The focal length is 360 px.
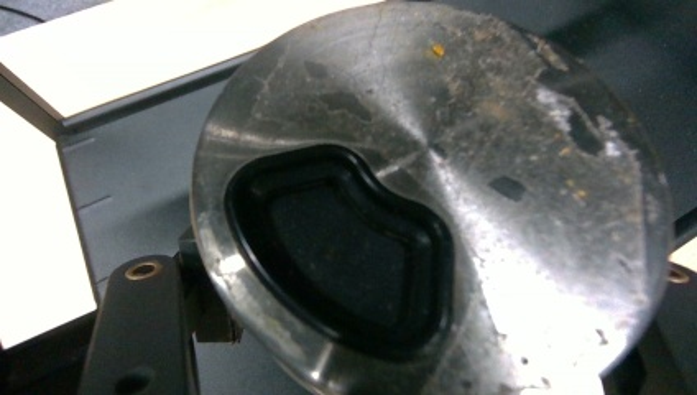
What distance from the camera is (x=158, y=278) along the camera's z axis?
2.96 inches

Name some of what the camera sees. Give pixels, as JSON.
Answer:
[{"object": "kidney-shaped black rubber insert", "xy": [346, 247]}]

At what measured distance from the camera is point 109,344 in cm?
6.0

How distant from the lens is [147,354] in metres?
0.058
